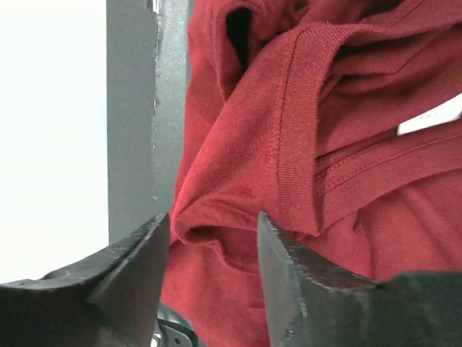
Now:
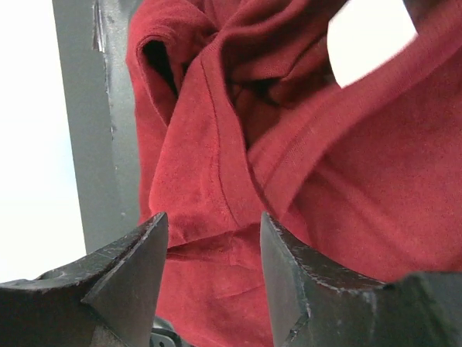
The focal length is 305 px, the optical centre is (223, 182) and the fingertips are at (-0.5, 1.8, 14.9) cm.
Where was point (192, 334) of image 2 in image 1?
[212, 339]
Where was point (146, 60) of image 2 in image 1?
[225, 30]
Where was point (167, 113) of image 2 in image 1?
[228, 94]
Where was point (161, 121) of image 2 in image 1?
[221, 104]
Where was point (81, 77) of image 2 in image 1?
[128, 38]
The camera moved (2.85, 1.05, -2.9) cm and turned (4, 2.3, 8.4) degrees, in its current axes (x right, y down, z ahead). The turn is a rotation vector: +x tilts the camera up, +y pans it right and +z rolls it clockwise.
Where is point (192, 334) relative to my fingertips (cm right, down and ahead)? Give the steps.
In image 1: (212, 339)
Lens distortion: small
Corrected for the turn = (212, 339) rotated by (-4, -2.3, -8.4) degrees = (225, 368)
Disparity in y = 368 − 334 = 34 px
Pixels from centre = 368 − 182 = 186 px
Depth = (focal length × move down − pixels from centre × move ahead) ÷ disparity = (305 × 1.05 − 186 × (-2.9)) ÷ 34 = (320.25 − (-539.4)) ÷ 34 = 859.65 ÷ 34 = 25.3 cm
Right of the camera = (x − centre x) × depth ÷ focal length = (192 − 223) × 25.3 ÷ 305 = -2.6 cm
Down from the camera = (y − centre y) × depth ÷ focal length = (334 − 182) × 25.3 ÷ 305 = 12.6 cm
From the fingertips = (right, down, depth) − fingertips = (-2.6, 12.6, 25.3) − (-0.5, 1.8, 14.9) = (-2.1, 10.8, 10.4) cm
Would closing now pinch that exact spot? no
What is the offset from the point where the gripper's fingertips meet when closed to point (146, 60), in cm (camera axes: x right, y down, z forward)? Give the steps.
In image 1: (225, 30)
Lens distortion: small
Corrected for the turn = (225, 30) rotated by (-4, -2.3, -8.4) degrees = (193, 58)
Disparity in x = 193 − 146 = 47 px
Pixels from centre = 193 − 223 = -30 px
Depth = (focal length × move right − pixels from centre × move ahead) ÷ disparity = (305 × 2.85 − (-30) × (-2.9)) ÷ 47 = (869.25 − 87) ÷ 47 = 782.25 ÷ 47 = 16.6 cm
Right of the camera = (x − centre x) × depth ÷ focal length = (146 − 223) × 16.6 ÷ 305 = -4.2 cm
Down from the camera = (y − centre y) × depth ÷ focal length = (60 − 182) × 16.6 ÷ 305 = -6.6 cm
From the fingertips = (right, down, depth) − fingertips = (-4.2, -6.6, 16.6) − (-0.5, 1.8, 14.9) = (-3.7, -8.4, 1.7) cm
Would closing now pinch that exact spot? no
